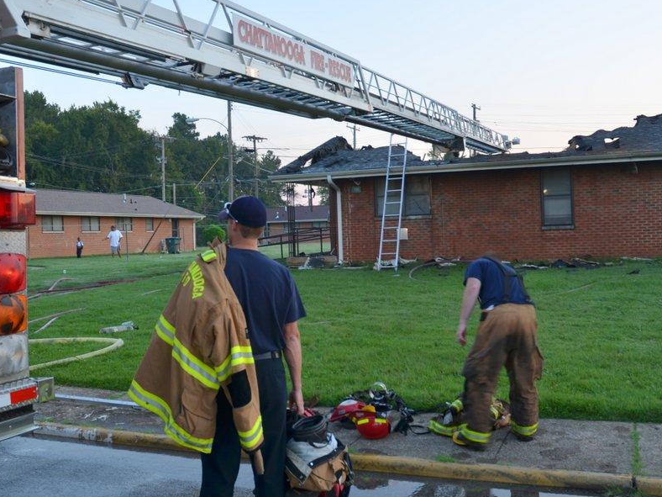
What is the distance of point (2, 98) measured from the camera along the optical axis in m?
3.31

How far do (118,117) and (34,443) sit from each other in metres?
73.4

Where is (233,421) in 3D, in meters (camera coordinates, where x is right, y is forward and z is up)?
(-0.45, 3.31, -0.80)

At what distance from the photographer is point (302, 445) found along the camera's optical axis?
3.55 meters

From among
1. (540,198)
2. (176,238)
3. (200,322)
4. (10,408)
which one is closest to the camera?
(200,322)

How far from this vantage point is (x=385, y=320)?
10.4 meters

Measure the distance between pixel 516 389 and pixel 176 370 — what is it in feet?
10.3

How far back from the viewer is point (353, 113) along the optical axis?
17.4 m

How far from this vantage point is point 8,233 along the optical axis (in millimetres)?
4070

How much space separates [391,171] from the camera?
18.9m

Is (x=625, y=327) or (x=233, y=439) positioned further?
(x=625, y=327)

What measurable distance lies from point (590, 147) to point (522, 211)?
7.52 feet

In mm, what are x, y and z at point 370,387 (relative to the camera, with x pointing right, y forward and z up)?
(371, 6827, -1316)

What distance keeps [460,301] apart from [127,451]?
7374 millimetres

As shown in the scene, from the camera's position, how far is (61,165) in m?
68.3

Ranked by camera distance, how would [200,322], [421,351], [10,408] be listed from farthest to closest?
[421,351], [10,408], [200,322]

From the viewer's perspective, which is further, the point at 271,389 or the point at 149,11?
the point at 149,11

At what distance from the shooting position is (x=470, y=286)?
5.48 m

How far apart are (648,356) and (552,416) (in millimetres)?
2081

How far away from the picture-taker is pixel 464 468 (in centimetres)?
503

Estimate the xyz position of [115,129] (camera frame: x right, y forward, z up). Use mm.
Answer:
(-22200, 73892, 12208)

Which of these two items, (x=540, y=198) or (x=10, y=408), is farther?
(x=540, y=198)

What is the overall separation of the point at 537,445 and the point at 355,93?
12.5 metres
